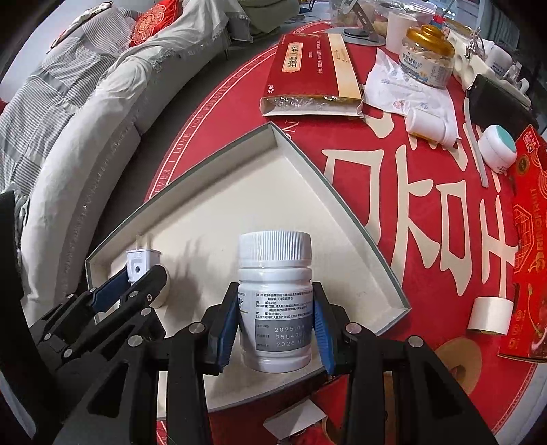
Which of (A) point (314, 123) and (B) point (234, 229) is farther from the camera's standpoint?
(A) point (314, 123)

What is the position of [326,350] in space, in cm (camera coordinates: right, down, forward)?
(1.9, 4.4, 7.0)

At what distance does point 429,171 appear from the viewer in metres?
0.18

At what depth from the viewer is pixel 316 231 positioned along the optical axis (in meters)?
0.18

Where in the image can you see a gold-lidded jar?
(427, 58)

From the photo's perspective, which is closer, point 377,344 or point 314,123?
point 377,344

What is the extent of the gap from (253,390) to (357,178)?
22.0cm

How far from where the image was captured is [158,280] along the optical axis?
0.14m

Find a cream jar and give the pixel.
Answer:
(497, 147)

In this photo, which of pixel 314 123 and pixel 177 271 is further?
pixel 314 123

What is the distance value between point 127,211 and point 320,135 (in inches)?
36.72

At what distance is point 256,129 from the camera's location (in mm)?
188

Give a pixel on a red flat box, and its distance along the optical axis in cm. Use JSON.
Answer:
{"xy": [314, 72], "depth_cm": 22.7}

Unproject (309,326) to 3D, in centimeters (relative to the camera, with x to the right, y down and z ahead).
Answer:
(1.6, 4.5, 9.6)

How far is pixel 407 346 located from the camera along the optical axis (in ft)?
0.20

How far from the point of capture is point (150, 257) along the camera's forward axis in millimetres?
149

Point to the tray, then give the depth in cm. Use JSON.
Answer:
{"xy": [239, 205], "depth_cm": 20.3}

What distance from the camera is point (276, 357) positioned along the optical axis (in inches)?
3.43

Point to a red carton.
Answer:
(526, 239)

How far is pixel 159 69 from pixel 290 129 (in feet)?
2.85

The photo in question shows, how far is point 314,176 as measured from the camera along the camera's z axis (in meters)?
0.17

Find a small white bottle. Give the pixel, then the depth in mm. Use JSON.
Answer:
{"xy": [430, 125], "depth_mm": 165}

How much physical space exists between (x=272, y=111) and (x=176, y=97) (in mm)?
1174
